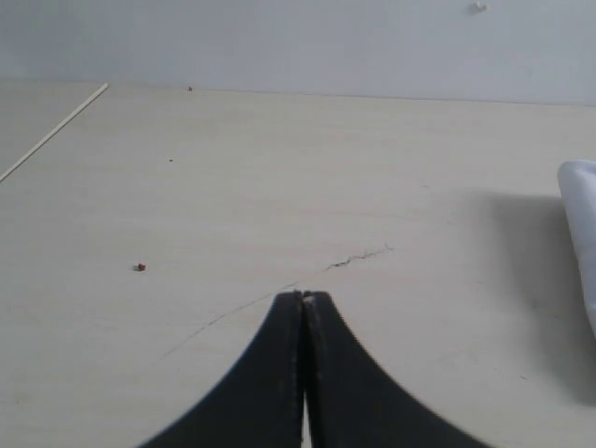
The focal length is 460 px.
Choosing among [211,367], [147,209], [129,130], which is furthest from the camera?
[129,130]

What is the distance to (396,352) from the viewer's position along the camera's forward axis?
0.31m

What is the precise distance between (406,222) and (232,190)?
174mm

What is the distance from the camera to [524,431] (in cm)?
27.1

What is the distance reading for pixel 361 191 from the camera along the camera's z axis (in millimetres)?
470

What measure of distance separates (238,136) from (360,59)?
8.49 inches

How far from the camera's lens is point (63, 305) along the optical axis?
34.6cm

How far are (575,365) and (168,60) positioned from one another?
60.1cm

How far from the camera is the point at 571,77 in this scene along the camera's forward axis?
638 mm

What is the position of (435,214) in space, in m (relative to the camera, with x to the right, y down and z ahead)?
(0.131, -0.010, 0.442)

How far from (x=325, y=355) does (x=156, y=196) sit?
15.85 inches

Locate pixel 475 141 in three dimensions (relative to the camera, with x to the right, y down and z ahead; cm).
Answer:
(21.7, -10.1, 56.6)

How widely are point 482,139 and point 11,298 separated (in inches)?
20.33

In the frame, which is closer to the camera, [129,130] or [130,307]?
[130,307]

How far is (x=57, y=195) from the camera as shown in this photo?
0.46 metres

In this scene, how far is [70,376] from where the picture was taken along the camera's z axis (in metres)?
0.30

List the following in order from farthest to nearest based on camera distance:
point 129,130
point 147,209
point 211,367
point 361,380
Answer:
point 129,130 → point 147,209 → point 211,367 → point 361,380

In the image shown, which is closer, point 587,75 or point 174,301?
point 174,301

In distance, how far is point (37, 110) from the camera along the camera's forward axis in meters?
0.61

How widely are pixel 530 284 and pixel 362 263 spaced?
0.429 feet

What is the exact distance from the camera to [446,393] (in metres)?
0.29

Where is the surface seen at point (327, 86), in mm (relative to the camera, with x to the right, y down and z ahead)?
(43, -202, 670)

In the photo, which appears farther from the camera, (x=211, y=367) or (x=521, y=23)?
(x=521, y=23)
